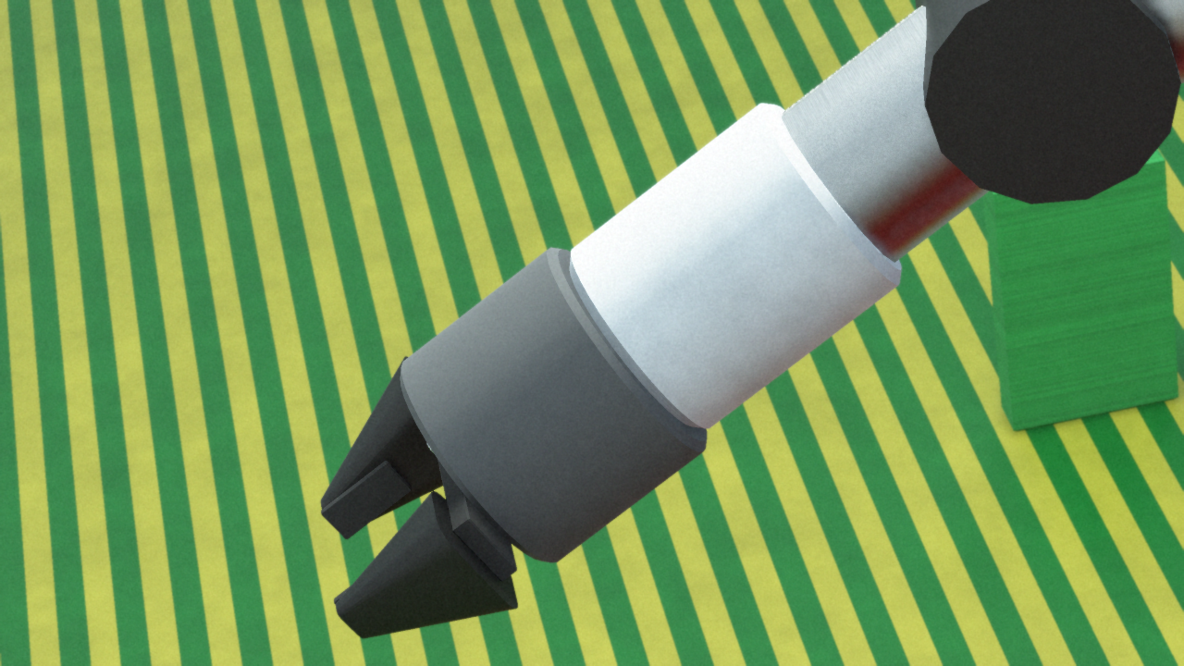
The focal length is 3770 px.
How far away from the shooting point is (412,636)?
2.608 metres

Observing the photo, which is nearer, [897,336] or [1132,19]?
[1132,19]

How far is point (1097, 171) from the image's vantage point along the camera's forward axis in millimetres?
1004

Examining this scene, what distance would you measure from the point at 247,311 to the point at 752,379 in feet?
6.596

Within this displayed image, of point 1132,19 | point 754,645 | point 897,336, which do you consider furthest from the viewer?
point 897,336

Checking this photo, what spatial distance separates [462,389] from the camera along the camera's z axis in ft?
3.364

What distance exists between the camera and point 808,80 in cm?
322.1

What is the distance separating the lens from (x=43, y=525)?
9.144 feet

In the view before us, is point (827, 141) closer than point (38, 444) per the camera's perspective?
Yes

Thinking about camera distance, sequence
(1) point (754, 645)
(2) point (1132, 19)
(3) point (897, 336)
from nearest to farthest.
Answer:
1. (2) point (1132, 19)
2. (1) point (754, 645)
3. (3) point (897, 336)

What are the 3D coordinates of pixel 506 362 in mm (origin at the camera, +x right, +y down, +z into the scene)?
(-23, 8, 1022)

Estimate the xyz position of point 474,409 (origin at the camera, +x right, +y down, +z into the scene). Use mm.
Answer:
(-32, 21, 1022)

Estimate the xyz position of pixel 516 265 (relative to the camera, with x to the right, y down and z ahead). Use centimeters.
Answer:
(-6.0, -5.4, 301.9)

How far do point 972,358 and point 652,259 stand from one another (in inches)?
71.65

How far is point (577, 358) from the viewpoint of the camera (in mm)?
1015

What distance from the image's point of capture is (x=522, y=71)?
3.303 metres

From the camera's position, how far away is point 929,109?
99.5cm

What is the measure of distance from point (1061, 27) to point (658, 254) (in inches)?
4.91

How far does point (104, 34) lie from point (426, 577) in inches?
98.94

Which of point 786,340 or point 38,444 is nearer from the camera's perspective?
point 786,340

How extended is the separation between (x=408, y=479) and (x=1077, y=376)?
1.668 meters

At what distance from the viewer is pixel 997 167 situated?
3.294ft

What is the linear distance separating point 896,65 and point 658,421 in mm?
115
